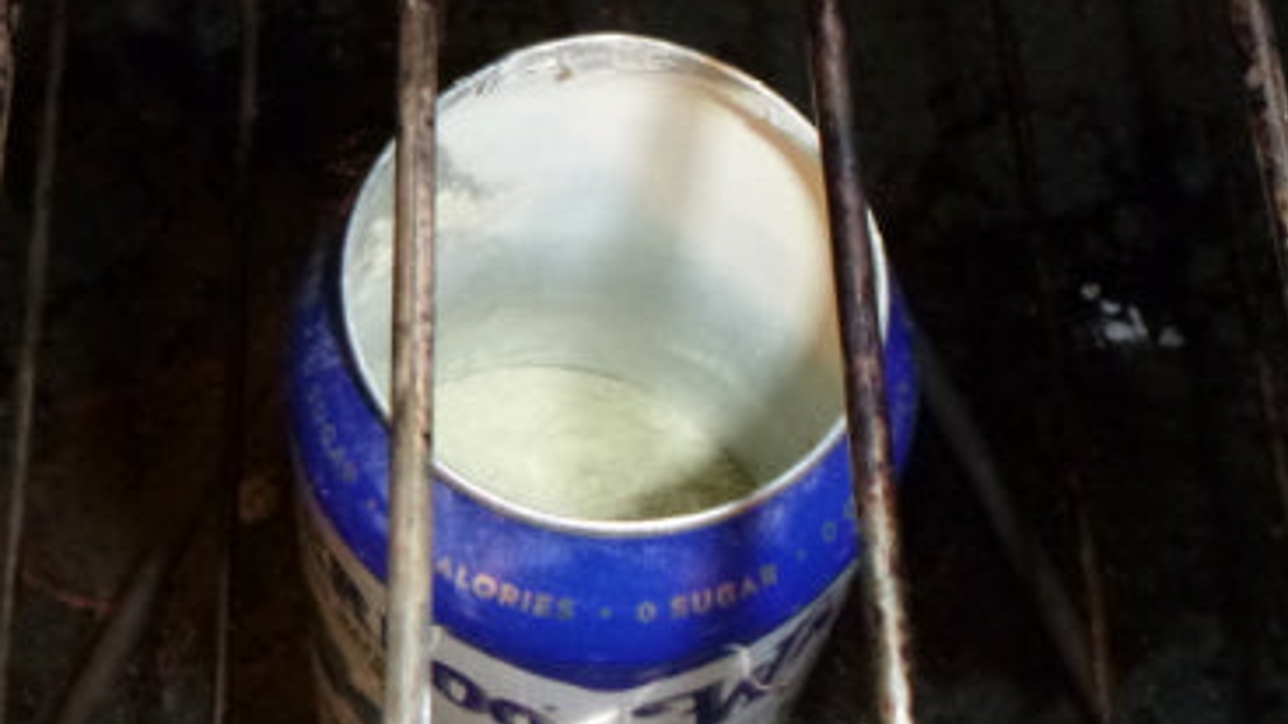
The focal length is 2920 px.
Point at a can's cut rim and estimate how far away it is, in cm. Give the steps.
Pixel: (617, 61)
Edges: (610, 33), (631, 536)
Size in the image = √((631 − 610)² + (536 − 33)²) = 503 px
True size ≈ 5.4 cm
Depth = focal length × true size / size in the image = 2920 × 5.4 / 503 = 31.3 cm
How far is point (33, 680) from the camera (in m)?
0.439
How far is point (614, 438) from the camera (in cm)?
37.0
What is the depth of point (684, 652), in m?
0.297
